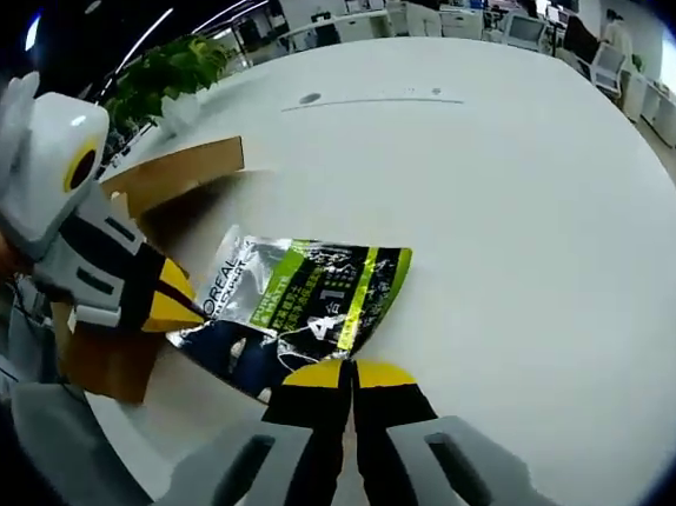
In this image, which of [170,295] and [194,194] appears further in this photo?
[194,194]

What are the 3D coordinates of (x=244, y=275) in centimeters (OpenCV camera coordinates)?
(-7.3, 1.8, 18.3)

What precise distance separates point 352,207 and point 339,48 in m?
0.745

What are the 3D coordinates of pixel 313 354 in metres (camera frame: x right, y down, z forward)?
(-0.014, 0.059, 0.135)

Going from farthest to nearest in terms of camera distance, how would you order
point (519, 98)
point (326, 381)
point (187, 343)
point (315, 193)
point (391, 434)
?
point (519, 98)
point (315, 193)
point (187, 343)
point (326, 381)
point (391, 434)

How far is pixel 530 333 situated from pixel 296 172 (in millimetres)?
257

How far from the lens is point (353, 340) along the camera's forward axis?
0.134 metres

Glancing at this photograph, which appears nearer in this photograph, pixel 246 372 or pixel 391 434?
pixel 391 434

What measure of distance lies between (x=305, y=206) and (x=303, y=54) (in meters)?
0.824

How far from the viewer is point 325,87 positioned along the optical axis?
388 mm

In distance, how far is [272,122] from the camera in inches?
13.83

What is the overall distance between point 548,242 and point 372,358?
0.513 ft

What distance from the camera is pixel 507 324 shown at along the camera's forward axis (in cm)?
12.4

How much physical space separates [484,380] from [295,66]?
81.4 centimetres

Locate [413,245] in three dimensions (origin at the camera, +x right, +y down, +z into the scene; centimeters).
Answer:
(5.4, -0.5, 17.1)

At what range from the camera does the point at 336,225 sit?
0.656ft

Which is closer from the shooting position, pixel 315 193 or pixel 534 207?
pixel 534 207

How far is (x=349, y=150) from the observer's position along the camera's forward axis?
0.828 ft

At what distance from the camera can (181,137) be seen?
0.511 m

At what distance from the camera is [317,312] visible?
0.490ft

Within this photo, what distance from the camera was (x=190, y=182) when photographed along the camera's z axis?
0.648 feet

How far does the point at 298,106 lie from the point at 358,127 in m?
0.160

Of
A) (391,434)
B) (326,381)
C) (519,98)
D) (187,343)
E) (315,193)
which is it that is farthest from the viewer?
(519,98)
